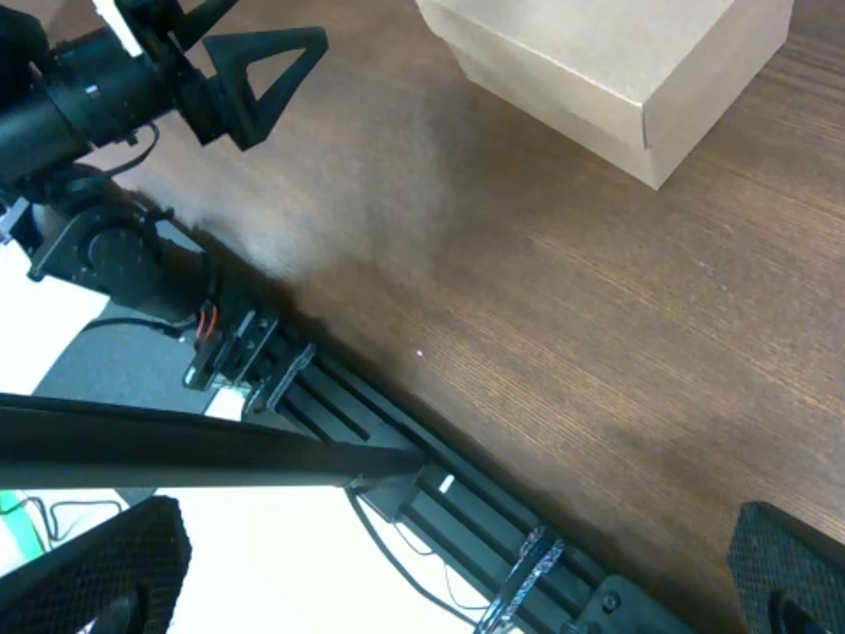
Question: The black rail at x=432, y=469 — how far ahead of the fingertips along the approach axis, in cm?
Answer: 23.2 cm

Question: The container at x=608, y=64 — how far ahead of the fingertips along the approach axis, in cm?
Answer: 27.0 cm

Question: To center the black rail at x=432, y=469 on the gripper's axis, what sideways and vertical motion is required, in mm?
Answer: left: 21 mm, down: 180 mm

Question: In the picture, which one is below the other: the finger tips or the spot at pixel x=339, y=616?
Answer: the spot at pixel x=339, y=616

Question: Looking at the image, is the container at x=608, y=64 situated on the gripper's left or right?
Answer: right

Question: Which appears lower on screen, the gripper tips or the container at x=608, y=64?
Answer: the gripper tips

